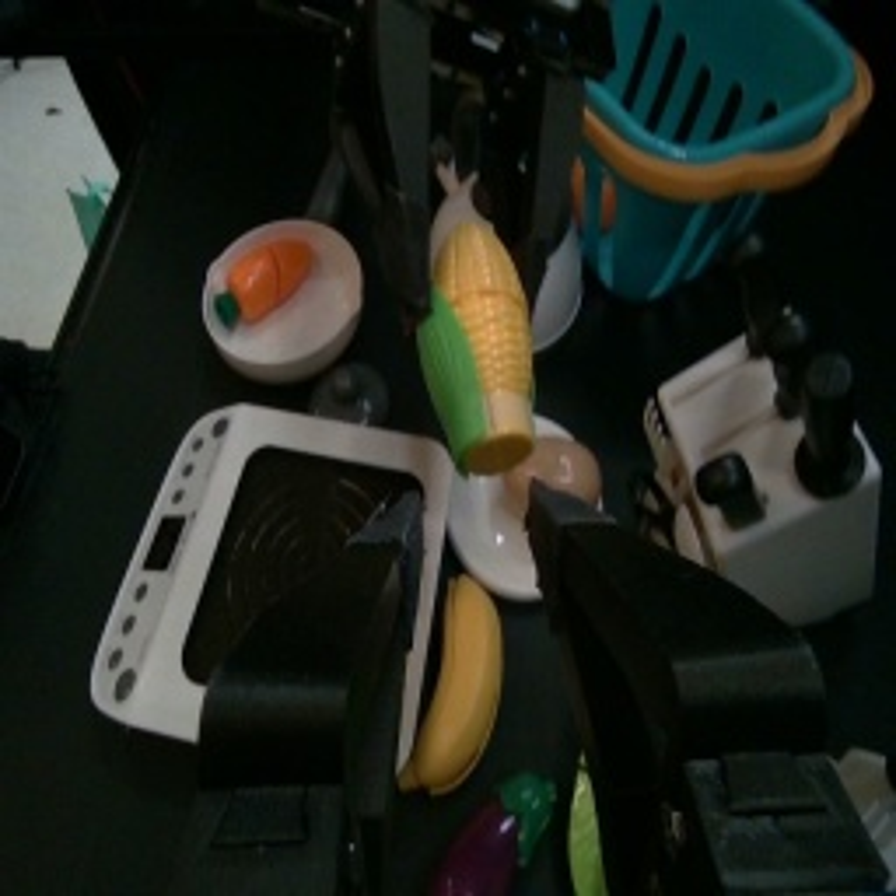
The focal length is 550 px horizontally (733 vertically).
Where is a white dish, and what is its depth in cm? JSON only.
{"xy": [316, 323], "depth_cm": 39.9}
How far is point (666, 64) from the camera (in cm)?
43.9
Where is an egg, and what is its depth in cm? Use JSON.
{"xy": [565, 463], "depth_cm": 32.0}
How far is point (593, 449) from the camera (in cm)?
36.0
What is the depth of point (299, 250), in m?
0.41
